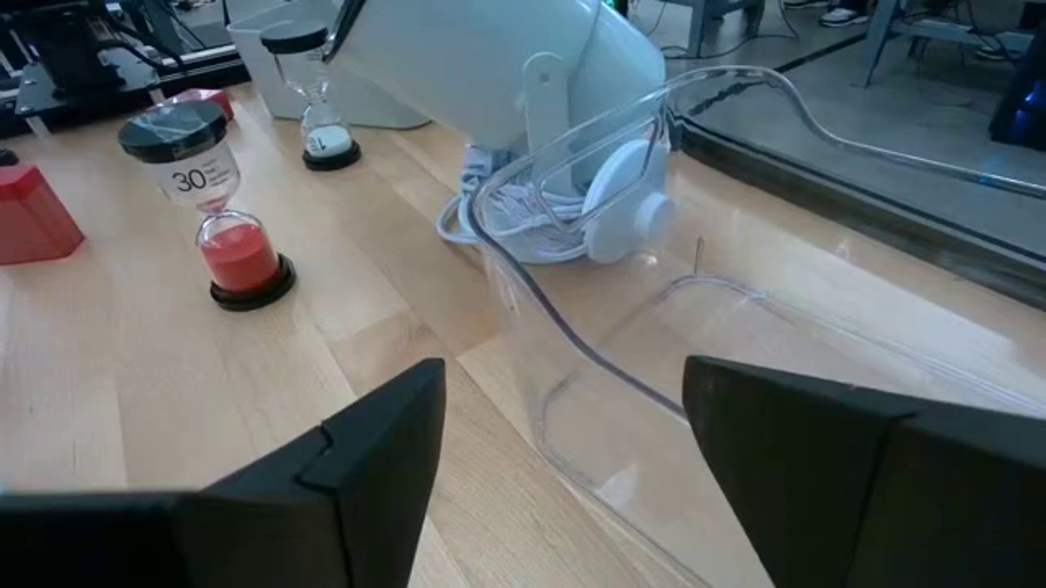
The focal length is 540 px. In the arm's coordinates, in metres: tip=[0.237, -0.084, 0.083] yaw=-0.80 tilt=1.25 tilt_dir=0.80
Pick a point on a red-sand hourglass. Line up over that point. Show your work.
Red-sand hourglass: pixel (172, 136)
Where the gripper would land: below the picture
Error right in the picture ≈ -0.166 m
Error up in the picture ≈ 0.154 m
Picture right, in the arm's axes = (cos(yaw), sin(yaw)) = (cos(-0.80), sin(-0.80)) = (0.697, -0.717)
Picture up, in the arm's axes = (-sin(yaw), cos(yaw)) = (0.717, 0.697)
Move = error right × picture right + error up × picture up = -0.166 × (0.697, -0.717) + 0.154 × (0.717, 0.697) = (-0.005, 0.226) m
New position = tip + move = (0.237, -0.084) + (-0.005, 0.226) = (0.232, 0.142) m
Length of the move = √((-0.005)² + 0.226²) = 0.226 m
Lined up before moving (within 0.02 m)? 0.226 ≥ 0.02, so no
